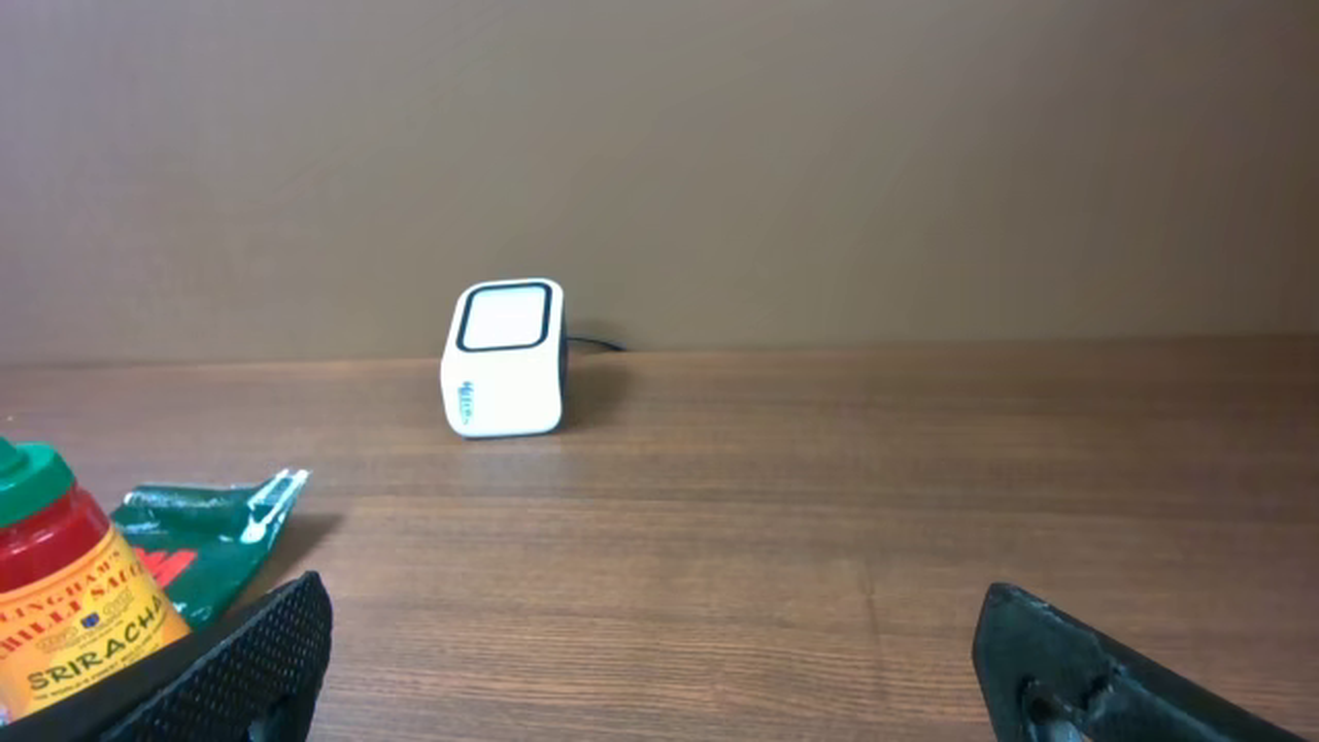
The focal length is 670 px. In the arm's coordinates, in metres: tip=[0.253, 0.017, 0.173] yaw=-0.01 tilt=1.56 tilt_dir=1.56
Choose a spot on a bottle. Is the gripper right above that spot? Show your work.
Bottle: pixel (89, 617)
Where the gripper would land: below the image
Offset right in the image ≈ -0.199 m
Offset up in the image ≈ 0.096 m
Image right, in the arm's axes = (cos(yaw), sin(yaw)) = (cos(-0.01), sin(-0.01)) = (1.000, -0.010)
Image up, in the arm's axes = (-sin(yaw), cos(yaw)) = (0.010, 1.000)
Move = offset right × image right + offset up × image up = -0.199 × (1.000, -0.010) + 0.096 × (0.010, 1.000) = (-0.198, 0.098) m
Goal = tip + move = (0.253, 0.017) + (-0.198, 0.098) = (0.055, 0.115) m
Distance to move = √((-0.198)² + 0.098²) = 0.221 m
Lined up (within 0.02 m)? 0.221 ≥ 0.02, so no
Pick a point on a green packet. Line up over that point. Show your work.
Green packet: pixel (198, 532)
Where the gripper would land: below the image
Offset right in the image ≈ -0.287 m
Offset up in the image ≈ 0.245 m
Image right, in the arm's axes = (cos(yaw), sin(yaw)) = (cos(-0.01), sin(-0.01)) = (1.000, -0.010)
Image up, in the arm's axes = (-sin(yaw), cos(yaw)) = (0.010, 1.000)
Move = offset right × image right + offset up × image up = -0.287 × (1.000, -0.010) + 0.245 × (0.010, 1.000) = (-0.285, 0.248) m
Goal = tip + move = (0.253, 0.017) + (-0.285, 0.248) = (-0.032, 0.265) m
Distance to move = √((-0.285)² + 0.248²) = 0.378 m
Lined up already (within 0.02 m)? 0.378 ≥ 0.02, so no
